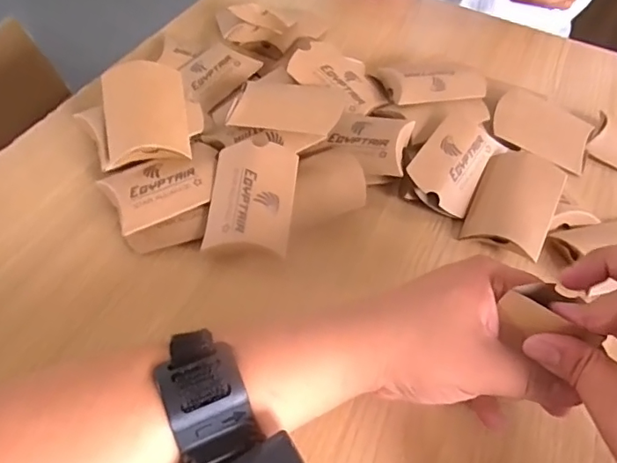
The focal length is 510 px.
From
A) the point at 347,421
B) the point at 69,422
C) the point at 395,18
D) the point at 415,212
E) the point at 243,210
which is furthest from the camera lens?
the point at 395,18

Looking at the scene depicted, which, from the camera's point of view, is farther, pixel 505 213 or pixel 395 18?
pixel 395 18

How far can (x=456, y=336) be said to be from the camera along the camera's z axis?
0.798 ft

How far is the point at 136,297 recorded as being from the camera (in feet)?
1.110

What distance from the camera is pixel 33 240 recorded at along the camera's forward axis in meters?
0.362

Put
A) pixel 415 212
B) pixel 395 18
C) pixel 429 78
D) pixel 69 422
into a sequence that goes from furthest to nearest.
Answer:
pixel 395 18 > pixel 429 78 > pixel 415 212 > pixel 69 422

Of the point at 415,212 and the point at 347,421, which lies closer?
the point at 347,421

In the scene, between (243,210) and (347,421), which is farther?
(243,210)

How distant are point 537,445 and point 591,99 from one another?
35.3 centimetres

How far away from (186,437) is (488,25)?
546 millimetres

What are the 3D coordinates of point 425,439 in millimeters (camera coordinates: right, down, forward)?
(67, 119, 287)

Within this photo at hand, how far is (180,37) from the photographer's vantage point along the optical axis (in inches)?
20.13

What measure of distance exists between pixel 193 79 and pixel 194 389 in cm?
31.6

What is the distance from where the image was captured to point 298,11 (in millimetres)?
543

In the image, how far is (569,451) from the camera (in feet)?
0.931

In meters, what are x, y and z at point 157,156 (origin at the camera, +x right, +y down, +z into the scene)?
(-0.109, -0.055, 0.379)

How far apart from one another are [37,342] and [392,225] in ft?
0.806

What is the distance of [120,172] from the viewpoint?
1.263ft

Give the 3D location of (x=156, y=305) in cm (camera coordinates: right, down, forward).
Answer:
(-9.7, 4.8, 33.4)

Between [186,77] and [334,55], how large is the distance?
13.3 centimetres

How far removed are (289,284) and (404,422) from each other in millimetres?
111

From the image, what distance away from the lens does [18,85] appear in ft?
3.038

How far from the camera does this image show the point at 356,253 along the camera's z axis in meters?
0.361
